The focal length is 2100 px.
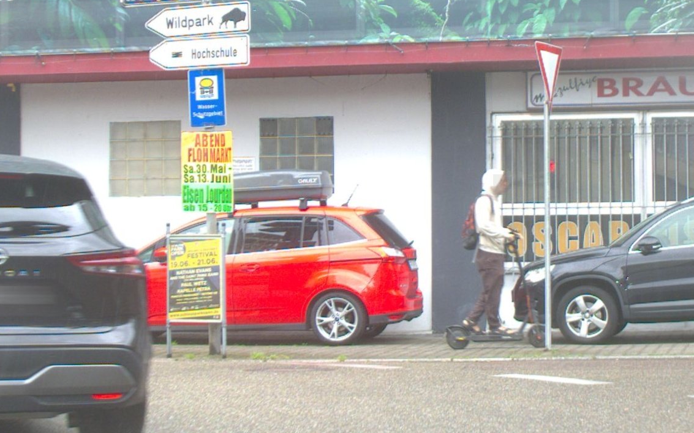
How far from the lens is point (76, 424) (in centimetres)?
981

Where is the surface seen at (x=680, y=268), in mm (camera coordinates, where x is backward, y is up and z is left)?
(-23328, -577, -3687)

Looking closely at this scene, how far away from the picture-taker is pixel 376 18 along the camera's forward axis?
25634 millimetres

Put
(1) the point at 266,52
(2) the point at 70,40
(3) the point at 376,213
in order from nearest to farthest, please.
(1) the point at 266,52, (3) the point at 376,213, (2) the point at 70,40

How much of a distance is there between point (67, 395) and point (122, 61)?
16.8m

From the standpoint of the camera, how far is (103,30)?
26.3 metres

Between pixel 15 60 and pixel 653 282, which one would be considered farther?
pixel 15 60

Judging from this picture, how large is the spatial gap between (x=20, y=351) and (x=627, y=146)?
56.5ft

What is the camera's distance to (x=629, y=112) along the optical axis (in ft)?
85.7

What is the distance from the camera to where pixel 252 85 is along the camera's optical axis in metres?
27.1

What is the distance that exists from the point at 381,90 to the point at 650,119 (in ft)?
11.1

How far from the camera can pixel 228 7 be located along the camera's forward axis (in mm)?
22407

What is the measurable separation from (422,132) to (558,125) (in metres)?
1.71

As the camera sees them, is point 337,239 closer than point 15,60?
Yes

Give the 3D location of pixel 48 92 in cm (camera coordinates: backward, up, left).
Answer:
(-2761, 162, 394)

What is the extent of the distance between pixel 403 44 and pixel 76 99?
4714 mm

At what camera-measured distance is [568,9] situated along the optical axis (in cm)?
2515

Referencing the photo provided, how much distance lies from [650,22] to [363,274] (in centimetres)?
455

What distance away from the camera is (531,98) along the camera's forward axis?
26.3m

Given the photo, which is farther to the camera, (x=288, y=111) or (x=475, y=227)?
(x=288, y=111)

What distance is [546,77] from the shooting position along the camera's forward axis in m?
26.2

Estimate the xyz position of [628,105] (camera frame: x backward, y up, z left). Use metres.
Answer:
(-25.97, 1.36, -3.47)

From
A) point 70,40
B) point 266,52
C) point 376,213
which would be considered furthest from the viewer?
point 70,40
